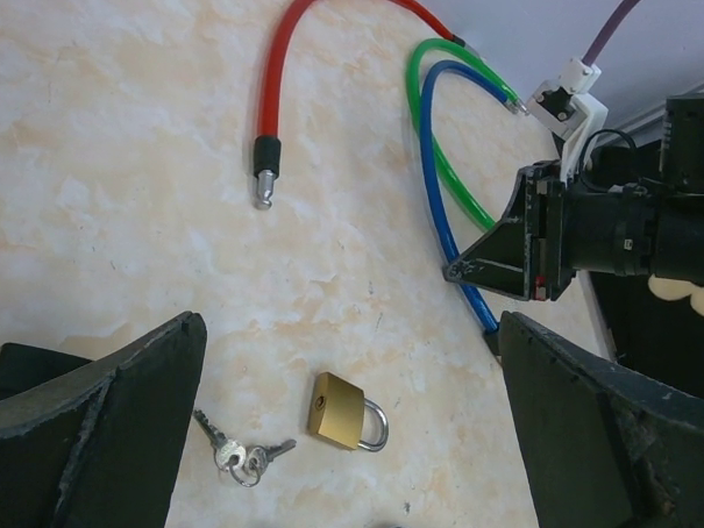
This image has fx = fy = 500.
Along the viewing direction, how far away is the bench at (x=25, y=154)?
8.8 inches

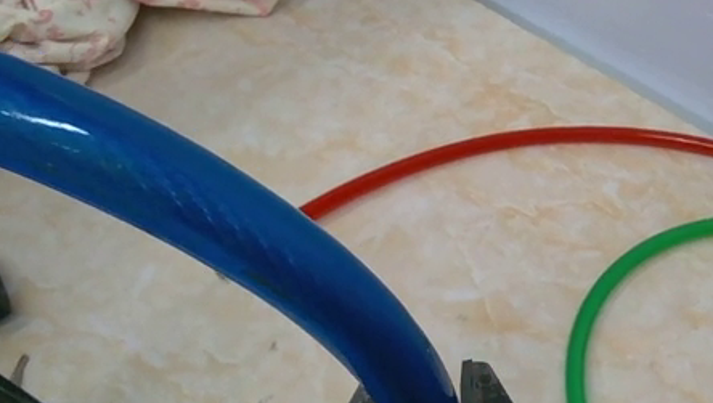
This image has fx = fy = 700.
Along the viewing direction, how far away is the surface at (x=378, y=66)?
24.7 inches

